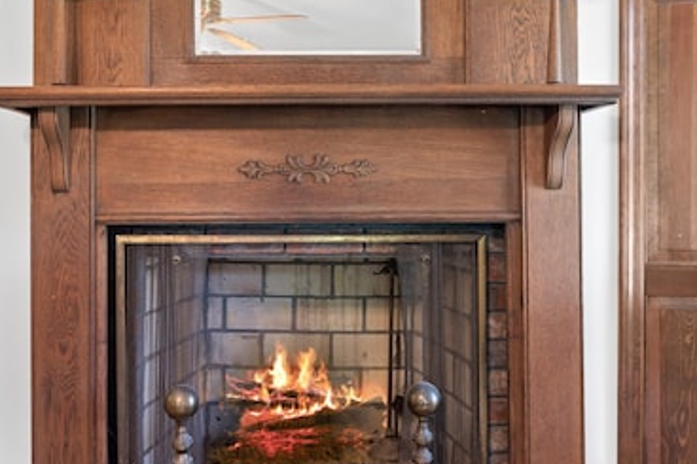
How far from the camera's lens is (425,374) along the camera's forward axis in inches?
81.0

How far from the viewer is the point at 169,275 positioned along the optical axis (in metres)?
2.00

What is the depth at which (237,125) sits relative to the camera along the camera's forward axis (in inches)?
74.0

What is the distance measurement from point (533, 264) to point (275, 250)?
0.62 m

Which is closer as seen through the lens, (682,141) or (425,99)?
(425,99)

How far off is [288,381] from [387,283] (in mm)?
362

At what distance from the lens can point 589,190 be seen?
2.08 meters

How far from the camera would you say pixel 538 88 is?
5.75 ft

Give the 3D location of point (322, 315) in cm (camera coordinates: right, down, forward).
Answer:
(-7, 21, 204)

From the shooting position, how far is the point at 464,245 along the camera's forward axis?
2.01 meters

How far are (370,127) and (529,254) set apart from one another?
49 centimetres

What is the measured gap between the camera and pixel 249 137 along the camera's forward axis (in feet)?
6.18

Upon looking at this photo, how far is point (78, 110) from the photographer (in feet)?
6.02

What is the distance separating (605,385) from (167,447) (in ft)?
3.71

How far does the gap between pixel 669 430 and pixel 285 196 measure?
1168mm

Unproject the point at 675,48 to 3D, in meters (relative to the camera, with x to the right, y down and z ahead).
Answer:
(0.84, -0.47, 2.08)

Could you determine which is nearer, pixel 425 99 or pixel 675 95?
pixel 425 99

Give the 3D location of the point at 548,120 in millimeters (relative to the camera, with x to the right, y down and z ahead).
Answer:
(471, -265, 1900)

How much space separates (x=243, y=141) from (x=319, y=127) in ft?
0.60

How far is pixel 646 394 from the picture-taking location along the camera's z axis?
2.10 metres
